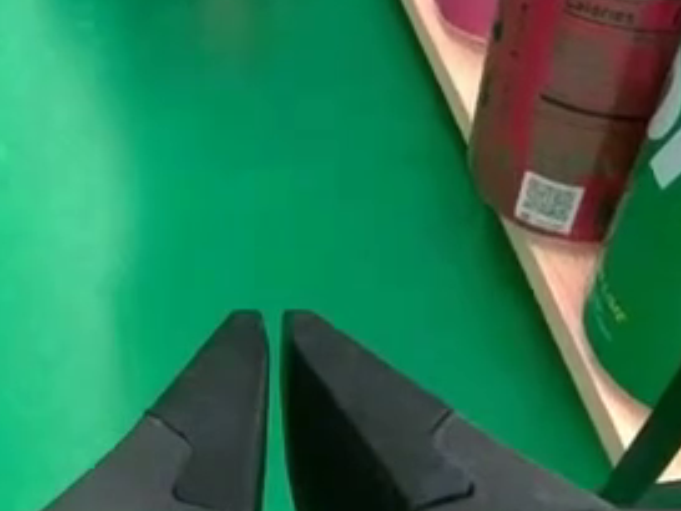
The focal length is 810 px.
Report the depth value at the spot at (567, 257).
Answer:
~10.4 in
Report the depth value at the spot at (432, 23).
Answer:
~13.5 in
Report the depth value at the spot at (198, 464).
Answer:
~2.6 in
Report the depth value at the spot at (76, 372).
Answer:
~11.2 in
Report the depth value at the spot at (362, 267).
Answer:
~12.5 in
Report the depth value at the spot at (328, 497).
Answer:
~3.3 in
